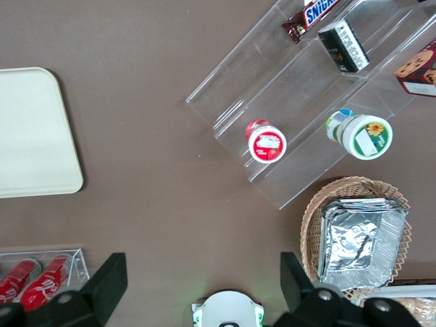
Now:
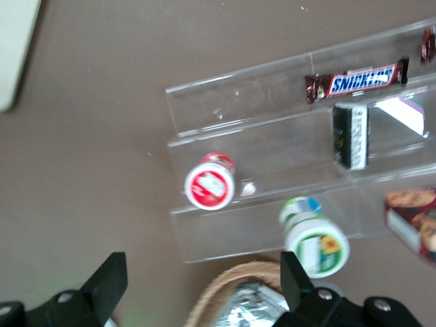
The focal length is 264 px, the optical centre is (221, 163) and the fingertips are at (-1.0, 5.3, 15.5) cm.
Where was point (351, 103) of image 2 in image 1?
[331, 23]
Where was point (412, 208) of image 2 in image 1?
[420, 69]
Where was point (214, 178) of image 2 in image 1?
[267, 137]
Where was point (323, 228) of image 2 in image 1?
[364, 121]
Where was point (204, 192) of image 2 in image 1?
[266, 150]
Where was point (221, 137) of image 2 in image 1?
[248, 109]
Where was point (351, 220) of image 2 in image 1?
[380, 107]
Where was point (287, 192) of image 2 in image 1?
[321, 117]
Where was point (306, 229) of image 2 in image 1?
[353, 128]
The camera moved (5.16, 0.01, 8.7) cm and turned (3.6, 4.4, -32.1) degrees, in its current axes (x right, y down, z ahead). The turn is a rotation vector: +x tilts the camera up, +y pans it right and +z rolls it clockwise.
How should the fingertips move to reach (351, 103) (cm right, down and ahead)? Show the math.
Same point in image 1: (331, 23)
Lens distortion: small
With the camera's turn undone = (331, 23) rotated by (-3.6, -4.4, 32.1) degrees = (356, 116)
Shift in y = 116 - 103 = 13 px
Pixels from centre = 116 - 163 = -47 px
Depth = (focal length * move down - pixels from centre * move ahead) / shift = (264 * 0.01 - (-47) * 8.7) / 13 = (2.64 - (-408.9)) / 13 = 411.54 / 13 = 31.7 cm
Right of the camera: about 15.9 cm
Down from the camera: about -7.3 cm
From the fingertips = (right, down, depth) - fingertips = (15.9, -7.3, 31.7) - (-1.0, 5.3, 15.5) = (16.9, -12.6, 16.2) cm
Between the fingers? no
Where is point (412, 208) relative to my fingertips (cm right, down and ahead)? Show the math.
Same point in image 1: (420, 69)
Lens distortion: small
With the camera's turn undone = (420, 69) rotated by (-3.6, -4.4, 32.1) degrees = (403, 197)
Shift in y = 197 - 208 = -11 px
Pixels from centre = 197 - 163 = 34 px
Depth = (focal length * move down - pixels from centre * move ahead) / shift = (264 * 0.01 - 34 * 8.7) / (-11) = (2.64 - 295.8) / (-11) = -293.16 / (-11) = 26.7 cm
Right of the camera: about 19.7 cm
Down from the camera: about 4.6 cm
From the fingertips = (right, down, depth) - fingertips = (19.7, 4.6, 26.7) - (-1.0, 5.3, 15.5) = (20.7, -0.7, 11.2) cm
Between the fingers? no
